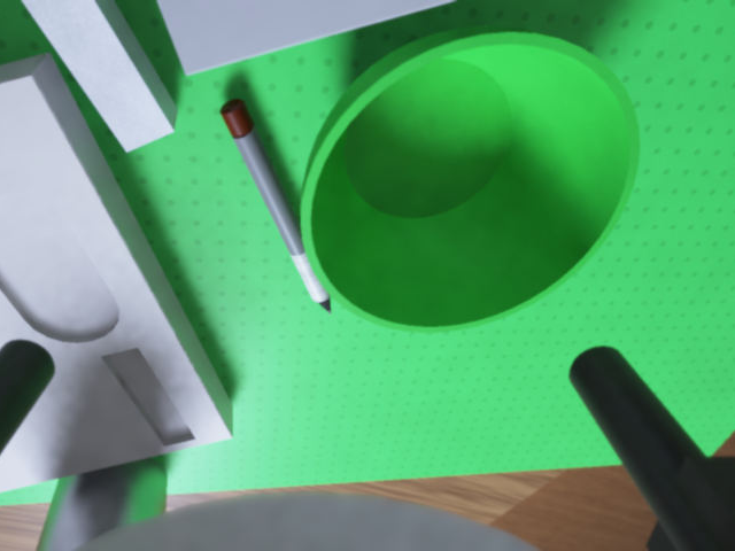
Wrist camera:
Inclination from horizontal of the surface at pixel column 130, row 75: 1°
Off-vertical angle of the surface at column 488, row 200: 33°
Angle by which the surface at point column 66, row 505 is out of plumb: 3°
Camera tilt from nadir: 41°
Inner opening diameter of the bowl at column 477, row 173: 3.6 in
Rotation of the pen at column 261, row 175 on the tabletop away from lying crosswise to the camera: 74°
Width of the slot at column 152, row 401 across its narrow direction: 0.6 in
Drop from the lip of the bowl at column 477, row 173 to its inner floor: 1.7 in
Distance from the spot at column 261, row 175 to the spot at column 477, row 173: 3.1 in
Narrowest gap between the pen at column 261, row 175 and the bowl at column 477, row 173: 0.7 in
